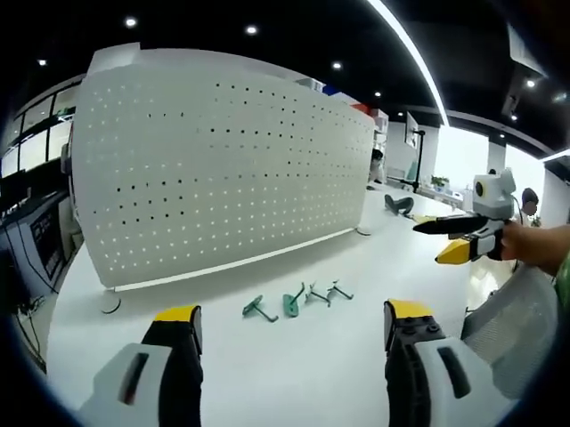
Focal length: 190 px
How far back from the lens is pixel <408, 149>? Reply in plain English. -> From where the picture was taken, pixel <408, 149> is about 4.111 m away.
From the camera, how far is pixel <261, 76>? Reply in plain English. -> The scene depth at pixel <261, 76> is 0.258 m.
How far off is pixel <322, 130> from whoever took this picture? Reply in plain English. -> From where the picture was taken, pixel <322, 130> is about 0.383 m away.
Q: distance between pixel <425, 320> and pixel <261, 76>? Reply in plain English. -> A string stretched from pixel <425, 320> to pixel <261, 76> would measure 0.376 m.
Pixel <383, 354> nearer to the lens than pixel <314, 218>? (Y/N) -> Y
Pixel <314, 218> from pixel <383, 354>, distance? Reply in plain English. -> The vector from pixel <314, 218> to pixel <383, 354> has a length of 0.342 m.
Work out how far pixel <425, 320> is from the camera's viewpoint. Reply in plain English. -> From the viewpoint of this photo, pixel <425, 320> is 0.067 m away.
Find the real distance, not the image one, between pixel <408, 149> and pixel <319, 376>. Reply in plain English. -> The real-world distance between pixel <408, 149> and pixel <319, 376> is approximately 5.459 m.
